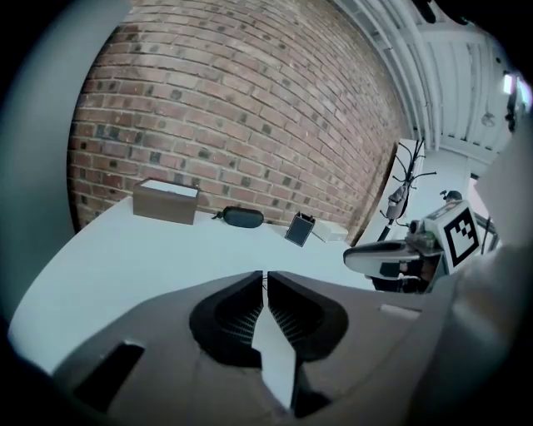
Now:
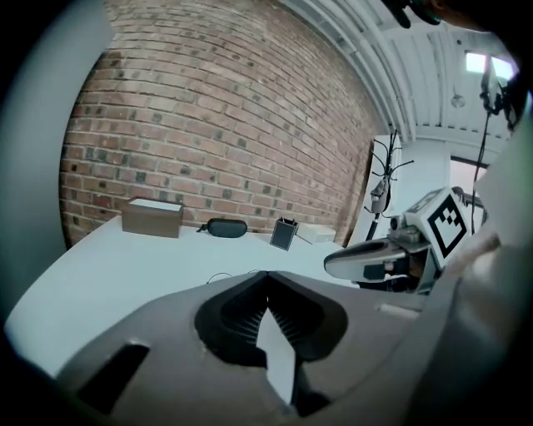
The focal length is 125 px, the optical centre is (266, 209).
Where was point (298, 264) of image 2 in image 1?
[311, 262]
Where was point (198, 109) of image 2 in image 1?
[222, 88]
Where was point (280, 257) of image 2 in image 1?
[293, 253]
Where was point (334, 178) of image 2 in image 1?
[354, 176]
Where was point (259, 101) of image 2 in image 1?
[289, 87]
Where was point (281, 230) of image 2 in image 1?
[297, 225]
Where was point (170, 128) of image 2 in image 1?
[190, 107]
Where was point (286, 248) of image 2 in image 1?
[300, 244]
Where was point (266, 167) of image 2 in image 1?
[289, 157]
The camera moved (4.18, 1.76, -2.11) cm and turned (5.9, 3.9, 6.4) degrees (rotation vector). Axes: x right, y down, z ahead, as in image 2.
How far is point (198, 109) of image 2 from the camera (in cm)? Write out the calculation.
In image 1: (222, 88)
Lens distortion: too large to triangulate
Depth ≈ 38.0 cm
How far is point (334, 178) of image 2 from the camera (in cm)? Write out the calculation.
In image 1: (354, 176)
Lens distortion: too large to triangulate
Depth ≈ 88.7 cm
